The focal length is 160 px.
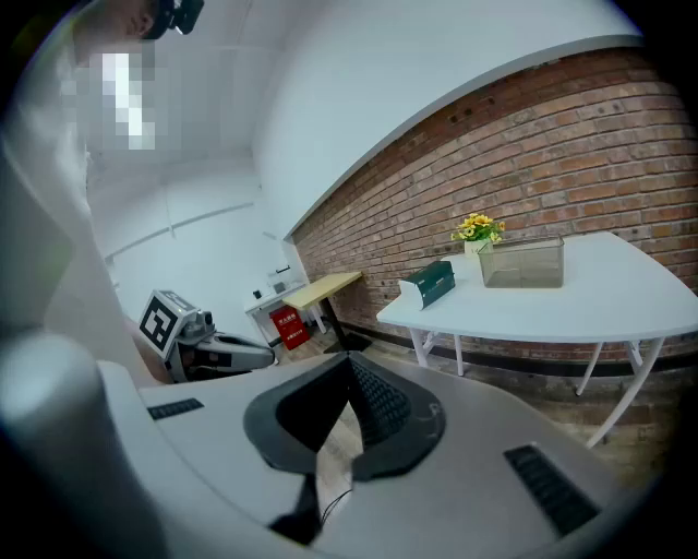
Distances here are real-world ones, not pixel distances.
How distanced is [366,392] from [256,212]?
2858 mm

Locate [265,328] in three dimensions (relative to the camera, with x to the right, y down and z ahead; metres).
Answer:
(-1.184, 0.735, 2.162)

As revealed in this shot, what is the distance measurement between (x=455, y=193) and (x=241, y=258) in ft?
8.31

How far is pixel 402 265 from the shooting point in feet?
3.54

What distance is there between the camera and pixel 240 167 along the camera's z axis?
7.076 ft

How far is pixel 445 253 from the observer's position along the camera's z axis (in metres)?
0.82

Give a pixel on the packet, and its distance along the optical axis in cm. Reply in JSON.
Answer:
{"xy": [428, 283], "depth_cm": 40.5}

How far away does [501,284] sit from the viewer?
1.083 ft

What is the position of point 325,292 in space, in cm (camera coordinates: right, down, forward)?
(-17.6, 11.8, 125.0)

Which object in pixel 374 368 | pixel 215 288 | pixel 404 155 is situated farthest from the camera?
pixel 215 288

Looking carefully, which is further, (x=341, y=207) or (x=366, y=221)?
(x=341, y=207)

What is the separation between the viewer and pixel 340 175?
1001 mm

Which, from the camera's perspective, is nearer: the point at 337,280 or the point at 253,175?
the point at 337,280

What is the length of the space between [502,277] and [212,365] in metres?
0.59

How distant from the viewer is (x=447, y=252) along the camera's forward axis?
807mm

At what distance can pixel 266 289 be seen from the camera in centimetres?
227.7

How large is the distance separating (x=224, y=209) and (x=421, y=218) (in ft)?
8.63

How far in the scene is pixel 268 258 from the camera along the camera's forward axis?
2355mm
